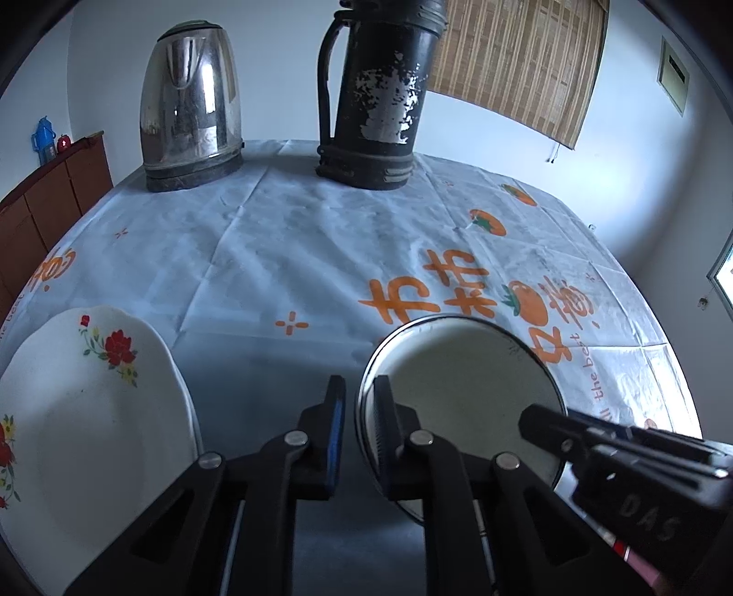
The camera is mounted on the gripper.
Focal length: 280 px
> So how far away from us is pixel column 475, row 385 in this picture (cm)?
13.9 cm or so.
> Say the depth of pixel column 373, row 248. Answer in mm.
Depth: 246 mm.
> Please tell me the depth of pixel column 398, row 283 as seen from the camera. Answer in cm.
I'd say 22.0 cm.
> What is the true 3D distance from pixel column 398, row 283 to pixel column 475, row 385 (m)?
Around 0.107 m, point to point.
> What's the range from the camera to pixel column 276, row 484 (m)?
Pixel column 276, row 484 sits about 0.058 m away.
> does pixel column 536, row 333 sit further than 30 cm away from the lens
no
